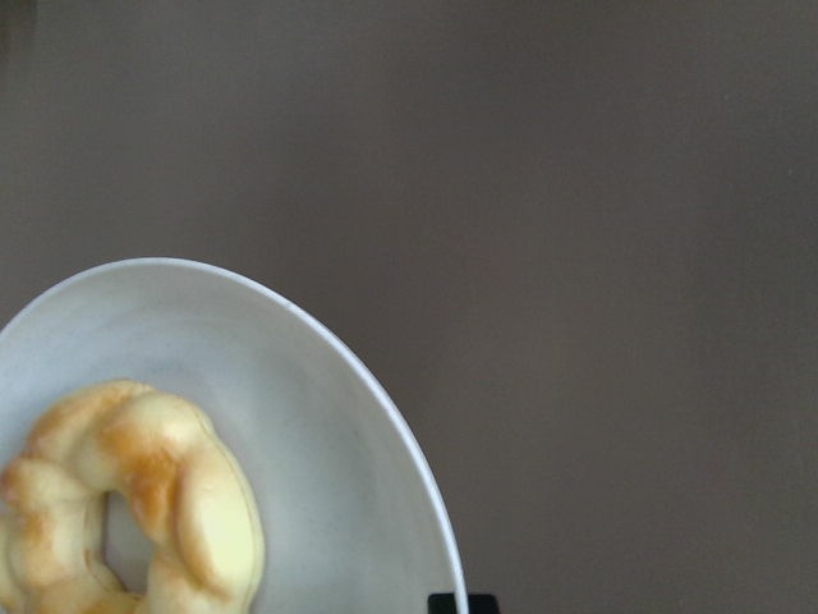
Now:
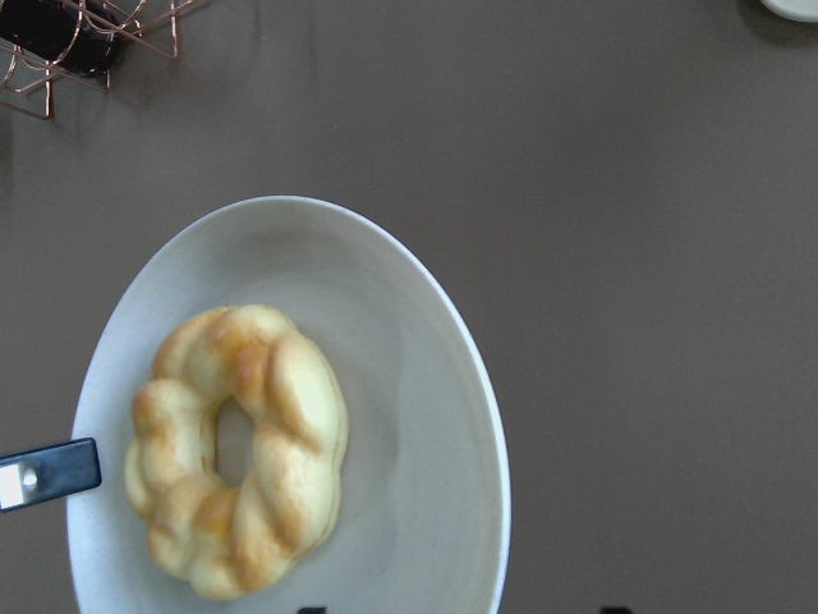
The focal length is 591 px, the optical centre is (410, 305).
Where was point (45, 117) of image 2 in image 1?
out of view
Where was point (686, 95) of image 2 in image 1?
out of view
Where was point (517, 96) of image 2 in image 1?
out of view
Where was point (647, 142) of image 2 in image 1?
out of view
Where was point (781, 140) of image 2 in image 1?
out of view
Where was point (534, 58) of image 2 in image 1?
out of view
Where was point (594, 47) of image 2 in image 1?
out of view
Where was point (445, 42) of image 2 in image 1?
out of view
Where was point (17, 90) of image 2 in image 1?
out of view
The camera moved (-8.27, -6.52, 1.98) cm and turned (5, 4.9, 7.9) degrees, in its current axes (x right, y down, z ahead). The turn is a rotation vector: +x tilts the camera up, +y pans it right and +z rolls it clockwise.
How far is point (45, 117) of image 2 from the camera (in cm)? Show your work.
In image 1: out of view, so can't triangulate
Depth ≈ 57.7 cm
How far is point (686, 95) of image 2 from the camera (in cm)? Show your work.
In image 1: out of view, so can't triangulate
Depth ≈ 32.6 cm
